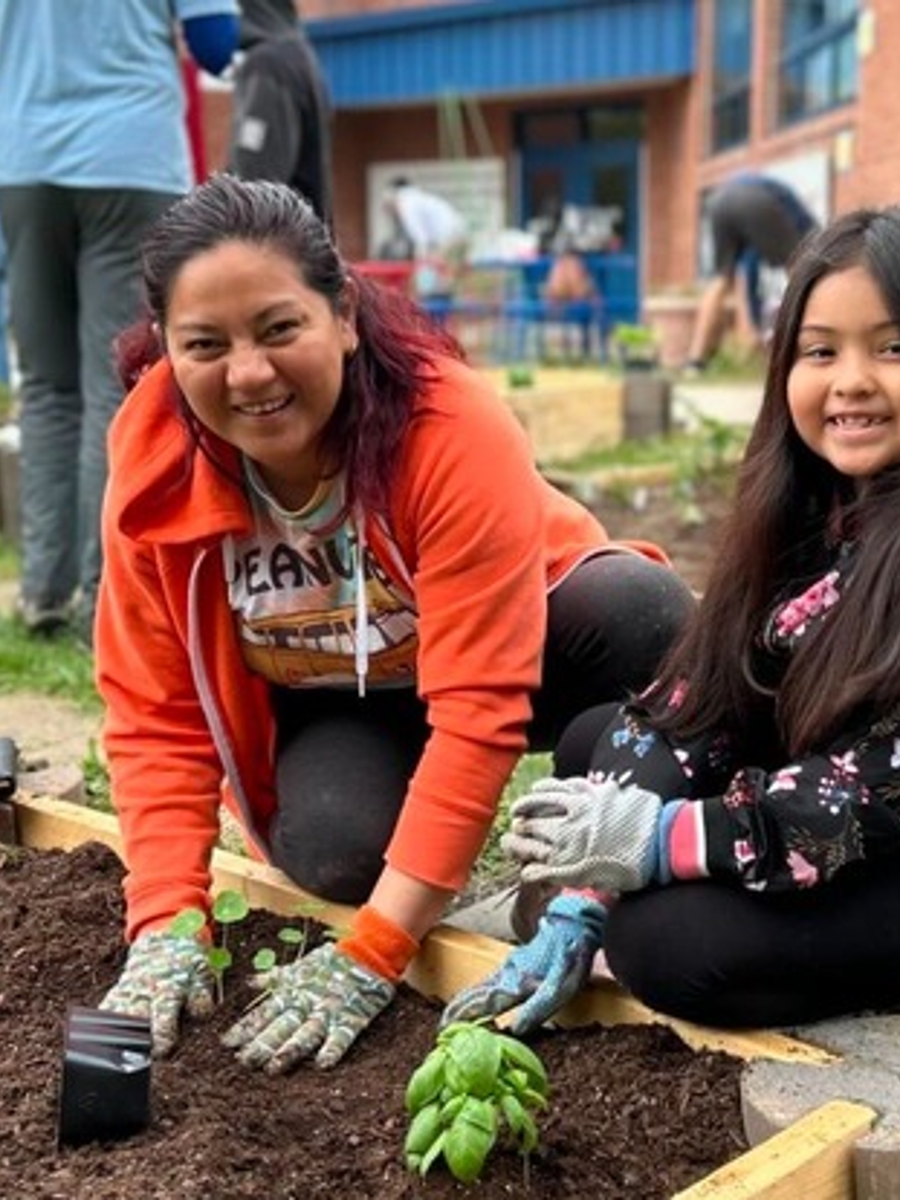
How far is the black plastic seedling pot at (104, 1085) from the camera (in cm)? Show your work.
Edges: (84, 1006), (78, 1146)
True size ≈ 14.3 cm
Size in pixels = √((84 - 78)² + (1146 - 1006)²) = 140 px
Focal length ≈ 1730 px
Distance = focal length × true size / size in pixels = 1730 × 14.3 / 140 = 176.7 cm
